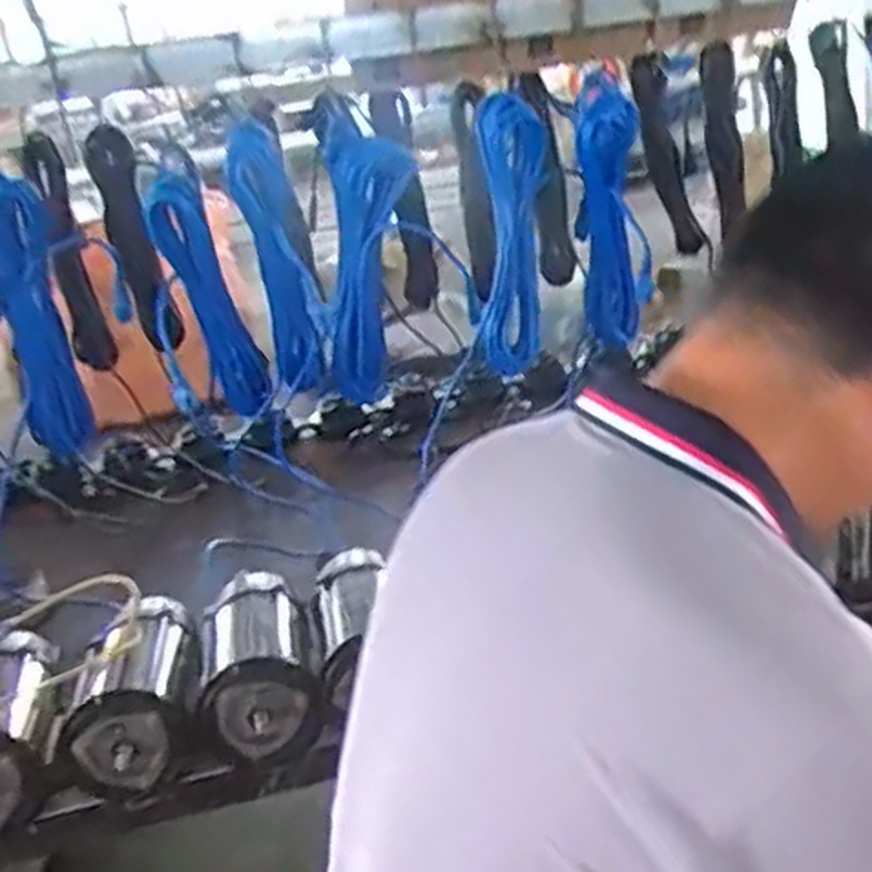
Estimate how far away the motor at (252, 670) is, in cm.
126.8
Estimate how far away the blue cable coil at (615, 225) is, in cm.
145.6
